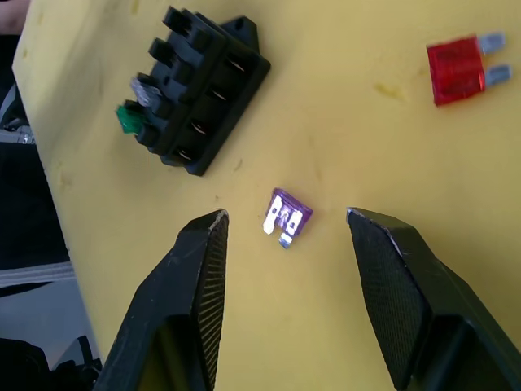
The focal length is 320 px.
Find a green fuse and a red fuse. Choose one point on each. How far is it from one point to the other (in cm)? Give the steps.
Green fuse: at (131, 120), depth ≈ 14.6 cm
Red fuse: at (458, 75), depth ≈ 8.7 cm
Difference across the image ≈ 11.6 cm
Depth difference = 14.6 - 8.7 = 5.9 cm
Straight-line distance = √(difference across the image² + depth difference²) = √(11.6² + 5.9²) = 13.0 cm
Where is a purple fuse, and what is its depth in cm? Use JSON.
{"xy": [286, 212], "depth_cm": 12.0}
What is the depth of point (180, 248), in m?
0.07
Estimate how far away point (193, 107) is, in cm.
14.0
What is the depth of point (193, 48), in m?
0.13
